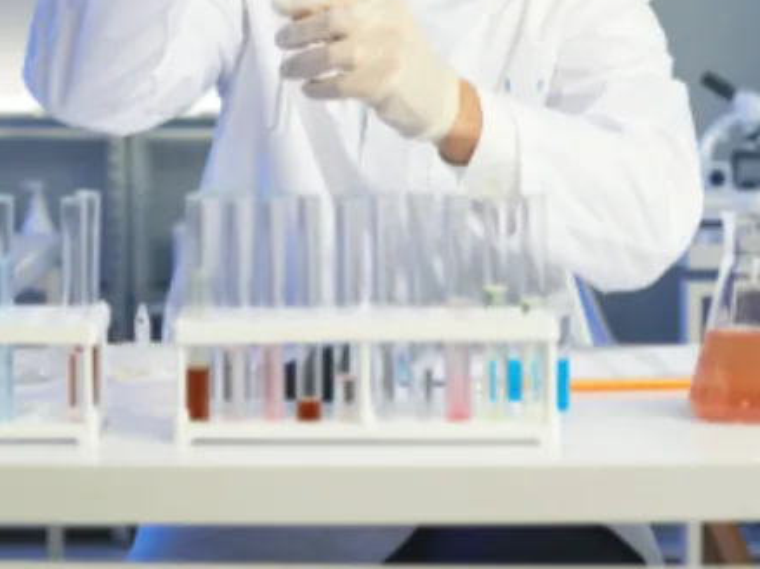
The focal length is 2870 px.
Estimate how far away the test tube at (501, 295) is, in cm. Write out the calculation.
Opposite edges: (495, 201), (503, 415)
Physical span ≈ 14.1 cm
Span in pixels = √((503 - 495)² + (415 - 201)²) = 214 px
Distance = focal length × physical span / span in pixels = 2870 × 14.1 / 214 = 189.1 cm
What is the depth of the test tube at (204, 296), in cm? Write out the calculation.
Opposite edges: (204, 195), (201, 421)
Physical span ≈ 14.7 cm
Span in pixels = √((204 - 201)² + (421 - 195)²) = 226 px
Distance = focal length × physical span / span in pixels = 2870 × 14.7 / 226 = 186.7 cm
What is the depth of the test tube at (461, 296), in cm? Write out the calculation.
Opposite edges: (461, 195), (463, 421)
Physical span ≈ 14.8 cm
Span in pixels = √((463 - 461)² + (421 - 195)²) = 226 px
Distance = focal length × physical span / span in pixels = 2870 × 14.8 / 226 = 187.9 cm
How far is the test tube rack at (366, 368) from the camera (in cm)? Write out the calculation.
Opposite edges: (177, 375), (557, 375)
Physical span ≈ 24.4 cm
Span in pixels = 557 - 177 = 380 px
Distance = focal length × physical span / span in pixels = 2870 × 24.4 / 380 = 184.3 cm
